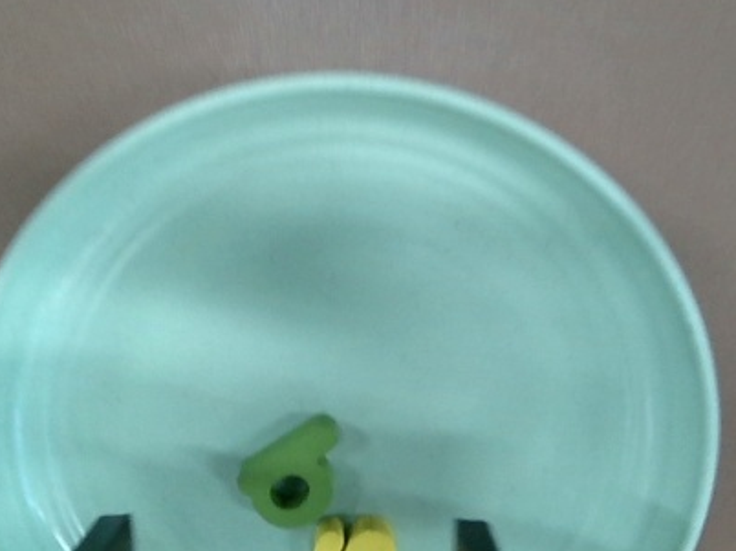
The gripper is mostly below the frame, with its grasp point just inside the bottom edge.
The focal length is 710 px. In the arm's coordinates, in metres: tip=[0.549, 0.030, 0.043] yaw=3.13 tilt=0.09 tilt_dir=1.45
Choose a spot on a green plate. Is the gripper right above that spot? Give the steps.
Green plate: pixel (487, 271)
Spot straight below the gripper: (307, 467)
Offset right in the image ≈ 0.050 m
Offset up in the image ≈ 0.057 m
Image right, in the arm's axes = (cos(yaw), sin(yaw)) = (cos(3.13), sin(3.13)) = (-1.000, 0.012)
Image up, in the arm's axes = (-sin(yaw), cos(yaw)) = (-0.012, -1.000)
Move = offset right * image right + offset up * image up = 0.050 * (-1.000, 0.012) + 0.057 * (-0.012, -1.000) = (-0.051, -0.056) m
New position = tip + move = (0.549, 0.030) + (-0.051, -0.056) = (0.498, -0.026) m
Distance to move = sqrt((-0.051)^2 + (-0.056)^2) = 0.076 m
Lined up (within 0.02 m)? 0.076 >= 0.02, so no
